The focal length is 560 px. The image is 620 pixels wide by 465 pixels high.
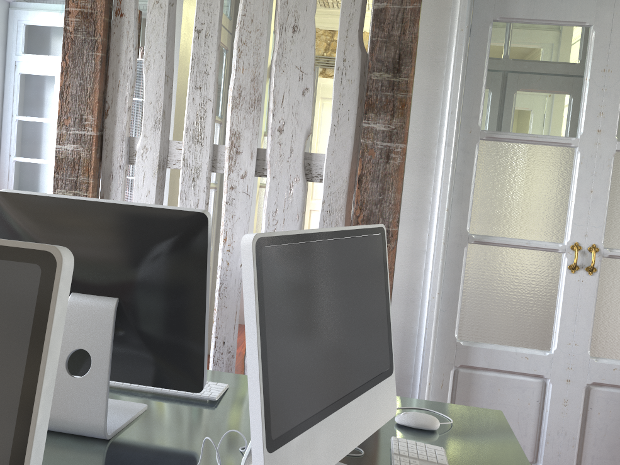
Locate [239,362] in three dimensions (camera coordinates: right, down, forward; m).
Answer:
(-0.47, 0.87, 3.78)

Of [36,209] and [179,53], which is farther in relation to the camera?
[179,53]

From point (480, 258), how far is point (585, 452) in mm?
862

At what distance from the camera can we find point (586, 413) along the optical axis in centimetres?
224

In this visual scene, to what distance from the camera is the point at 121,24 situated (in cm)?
229

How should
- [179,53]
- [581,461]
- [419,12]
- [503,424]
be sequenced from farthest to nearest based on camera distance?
1. [179,53]
2. [581,461]
3. [419,12]
4. [503,424]

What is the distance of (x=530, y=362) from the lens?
2.23 metres

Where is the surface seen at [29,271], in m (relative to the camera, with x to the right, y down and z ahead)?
(-0.29, 0.04, 0.57)

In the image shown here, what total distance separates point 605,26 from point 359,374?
69.4 inches

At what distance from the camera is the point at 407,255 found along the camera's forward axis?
2.20m

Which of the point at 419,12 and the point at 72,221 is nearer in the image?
the point at 72,221

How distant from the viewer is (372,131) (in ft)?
7.13

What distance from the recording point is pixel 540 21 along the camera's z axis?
211cm

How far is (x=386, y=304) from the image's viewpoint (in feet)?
4.01

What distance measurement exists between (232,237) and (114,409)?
3.67 ft

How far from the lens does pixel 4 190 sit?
3.93 ft

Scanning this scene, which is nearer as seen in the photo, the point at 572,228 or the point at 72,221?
the point at 72,221

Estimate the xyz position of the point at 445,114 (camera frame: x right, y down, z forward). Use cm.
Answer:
(52, -45, 212)

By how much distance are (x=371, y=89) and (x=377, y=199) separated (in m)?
0.43

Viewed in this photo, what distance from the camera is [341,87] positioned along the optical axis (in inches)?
87.2

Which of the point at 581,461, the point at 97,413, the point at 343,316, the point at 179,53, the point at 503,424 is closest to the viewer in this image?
the point at 343,316

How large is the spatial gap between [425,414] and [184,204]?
4.53ft

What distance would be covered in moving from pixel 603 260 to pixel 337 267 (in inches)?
61.8
